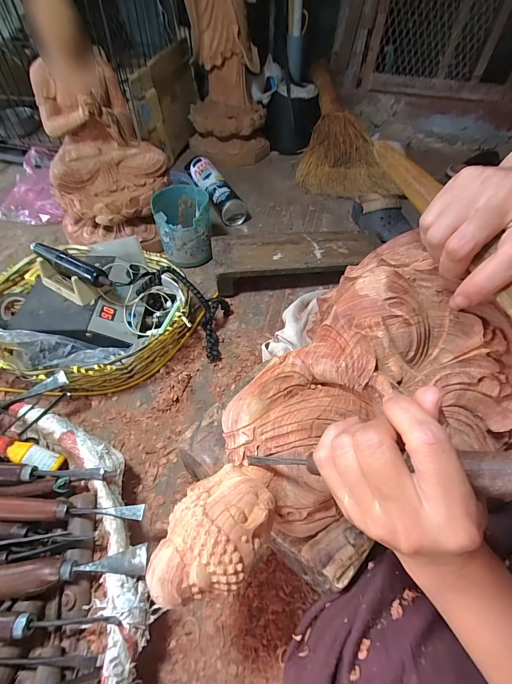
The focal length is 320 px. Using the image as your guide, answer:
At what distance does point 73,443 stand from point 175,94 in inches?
34.00

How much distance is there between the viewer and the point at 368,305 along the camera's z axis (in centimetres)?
26.7

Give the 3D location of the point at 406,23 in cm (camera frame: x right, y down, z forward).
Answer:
(25.6, -54.0, 53.7)

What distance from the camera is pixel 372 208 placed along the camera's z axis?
686 millimetres

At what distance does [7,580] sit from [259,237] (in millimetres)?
578

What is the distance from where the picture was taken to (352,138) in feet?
2.888

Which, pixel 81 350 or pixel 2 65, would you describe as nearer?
pixel 81 350

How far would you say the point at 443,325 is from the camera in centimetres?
27.3

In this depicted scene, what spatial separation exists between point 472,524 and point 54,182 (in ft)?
2.313

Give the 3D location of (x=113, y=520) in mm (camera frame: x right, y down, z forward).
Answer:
(-138, 172, 306)

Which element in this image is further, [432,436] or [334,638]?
[334,638]

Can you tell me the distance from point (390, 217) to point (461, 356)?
1.646ft

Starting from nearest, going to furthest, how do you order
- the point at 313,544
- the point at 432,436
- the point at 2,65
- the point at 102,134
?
the point at 432,436
the point at 313,544
the point at 102,134
the point at 2,65

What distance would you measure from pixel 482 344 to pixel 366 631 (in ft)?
0.772

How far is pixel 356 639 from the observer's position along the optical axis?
8.97 inches

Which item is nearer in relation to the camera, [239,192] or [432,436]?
[432,436]

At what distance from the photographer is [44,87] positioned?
506 millimetres

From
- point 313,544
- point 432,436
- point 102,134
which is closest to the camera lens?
point 432,436

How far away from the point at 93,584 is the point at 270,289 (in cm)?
49.9

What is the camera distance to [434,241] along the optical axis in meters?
0.215

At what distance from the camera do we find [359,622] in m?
0.232

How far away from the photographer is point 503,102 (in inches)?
39.49

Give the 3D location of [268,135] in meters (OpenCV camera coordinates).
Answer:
(0.037, -0.602, 0.923)
